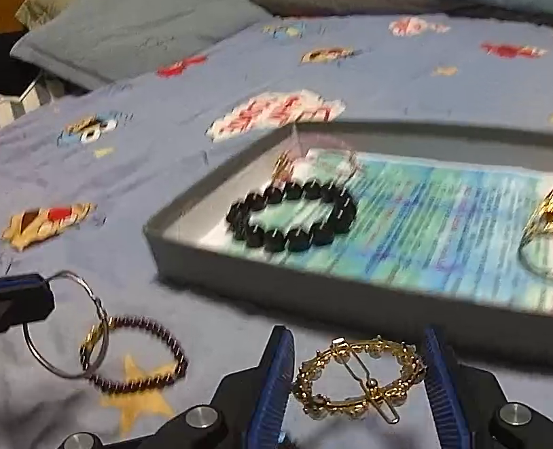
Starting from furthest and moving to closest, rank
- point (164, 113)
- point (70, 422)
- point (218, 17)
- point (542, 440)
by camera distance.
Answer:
point (218, 17)
point (164, 113)
point (70, 422)
point (542, 440)

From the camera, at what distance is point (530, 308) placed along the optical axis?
0.430 ft

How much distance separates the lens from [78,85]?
83.2 centimetres

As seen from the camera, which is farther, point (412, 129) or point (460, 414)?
point (412, 129)

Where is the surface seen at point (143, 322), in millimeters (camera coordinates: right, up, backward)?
(-78, -55, -229)

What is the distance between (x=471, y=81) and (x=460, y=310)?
0.447 meters

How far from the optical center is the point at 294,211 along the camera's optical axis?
299 millimetres

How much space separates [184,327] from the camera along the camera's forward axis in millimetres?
220

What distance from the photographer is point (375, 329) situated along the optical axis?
0.180m

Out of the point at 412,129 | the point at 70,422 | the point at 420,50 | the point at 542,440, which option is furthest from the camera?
the point at 420,50

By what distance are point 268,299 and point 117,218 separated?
0.205 meters

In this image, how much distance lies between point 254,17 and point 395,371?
4.028 ft

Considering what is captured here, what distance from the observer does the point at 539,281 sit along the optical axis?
0.184 meters

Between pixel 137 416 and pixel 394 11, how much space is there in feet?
3.832

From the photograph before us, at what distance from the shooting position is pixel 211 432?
0.247 ft

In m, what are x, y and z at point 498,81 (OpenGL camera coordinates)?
(0.288, 0.196, -0.479)

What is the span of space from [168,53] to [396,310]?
0.864 meters

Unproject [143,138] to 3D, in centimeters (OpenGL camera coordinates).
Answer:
(-17.3, 10.8, -50.7)

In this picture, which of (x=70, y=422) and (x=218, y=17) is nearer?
(x=70, y=422)

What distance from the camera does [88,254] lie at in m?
0.310

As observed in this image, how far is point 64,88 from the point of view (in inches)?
34.10

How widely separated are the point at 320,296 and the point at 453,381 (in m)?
0.105

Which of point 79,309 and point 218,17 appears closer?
point 79,309
